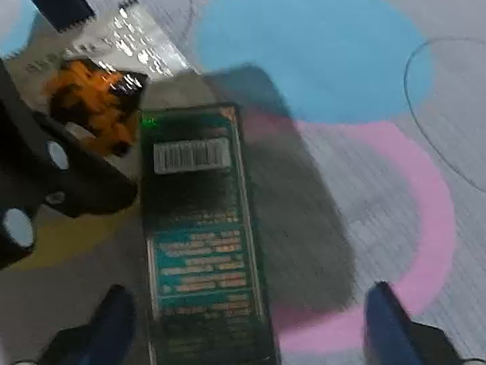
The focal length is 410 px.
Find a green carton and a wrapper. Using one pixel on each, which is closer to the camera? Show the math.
Green carton: at (208, 266), depth ≈ 11.9 cm
Wrapper: at (97, 73), depth ≈ 15.4 cm
Comparison: 11.9 < 15.4
Closer to the camera: green carton
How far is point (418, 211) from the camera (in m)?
0.149
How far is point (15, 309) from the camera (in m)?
0.122
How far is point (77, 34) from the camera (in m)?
0.162
